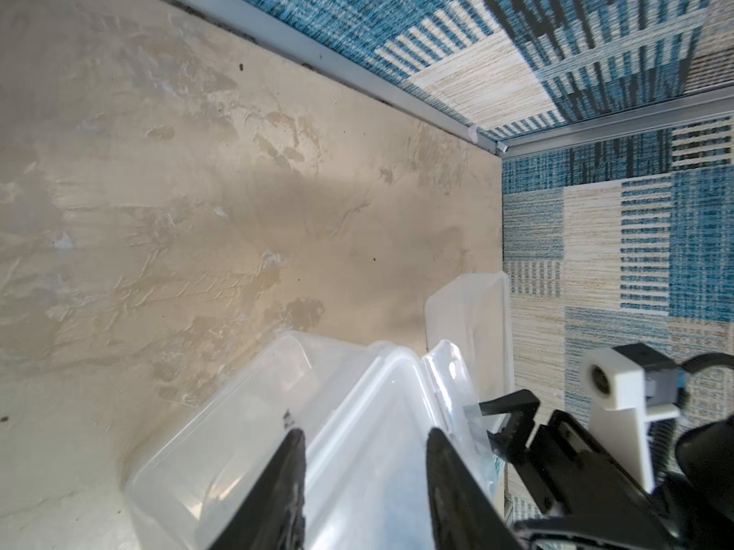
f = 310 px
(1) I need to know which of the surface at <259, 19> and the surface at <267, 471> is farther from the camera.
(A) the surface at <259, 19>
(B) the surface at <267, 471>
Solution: (A) the surface at <259, 19>
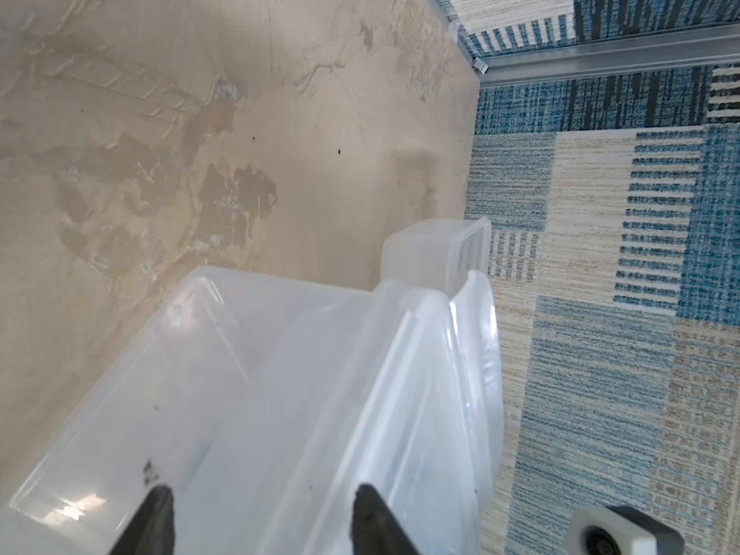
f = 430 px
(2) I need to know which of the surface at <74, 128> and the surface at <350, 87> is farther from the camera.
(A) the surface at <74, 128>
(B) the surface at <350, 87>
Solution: (B) the surface at <350, 87>
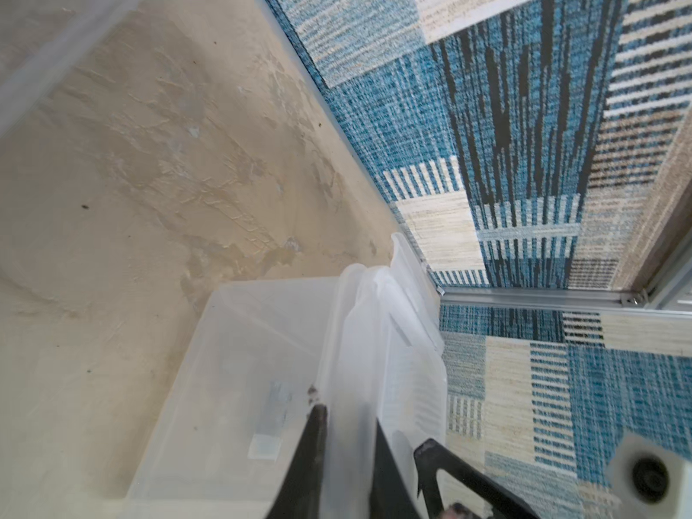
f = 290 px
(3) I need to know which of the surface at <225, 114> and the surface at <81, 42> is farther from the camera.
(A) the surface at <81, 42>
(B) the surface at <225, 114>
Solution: (B) the surface at <225, 114>
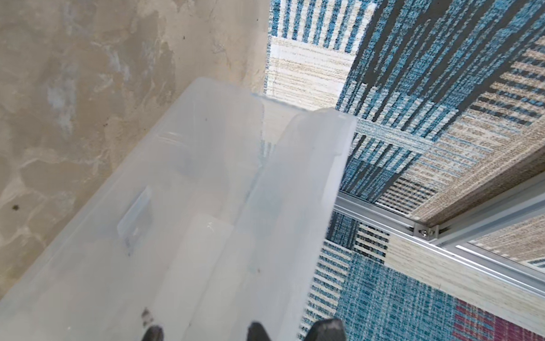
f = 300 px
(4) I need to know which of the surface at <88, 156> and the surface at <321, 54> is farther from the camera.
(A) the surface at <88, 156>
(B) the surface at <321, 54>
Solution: (B) the surface at <321, 54>
